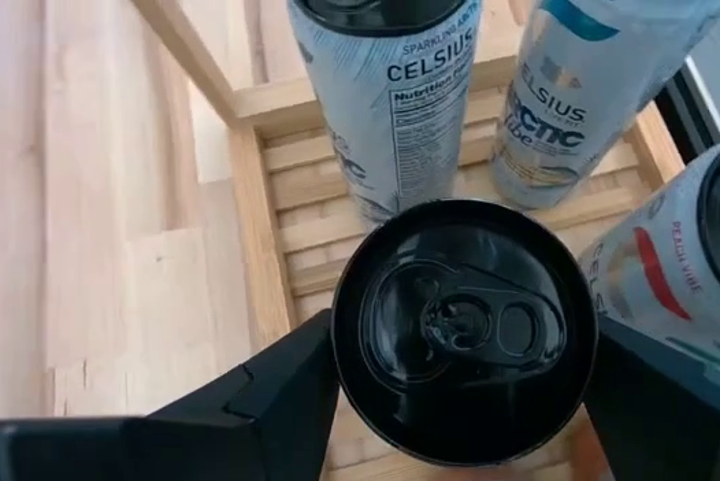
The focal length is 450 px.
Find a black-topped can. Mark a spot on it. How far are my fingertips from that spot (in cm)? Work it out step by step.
Where the fingertips would meet: pixel (463, 326), depth ≈ 10.9 cm
Black-topped can: pixel (466, 330), depth ≈ 9.5 cm
Forward = object depth − fingertip depth = 9.5 − 10.9 = -1.4 cm
Right of the fingertips ≈ -0.1 cm
Down from the fingertips ≈ -0.1 cm
Distance = √(forward² + right² + down²) = √((-1.4)² + (-0.1)² + (-0.1)²) = 1.4 cm
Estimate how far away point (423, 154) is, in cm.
17.1
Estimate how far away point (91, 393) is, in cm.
24.0
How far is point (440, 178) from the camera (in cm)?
20.0
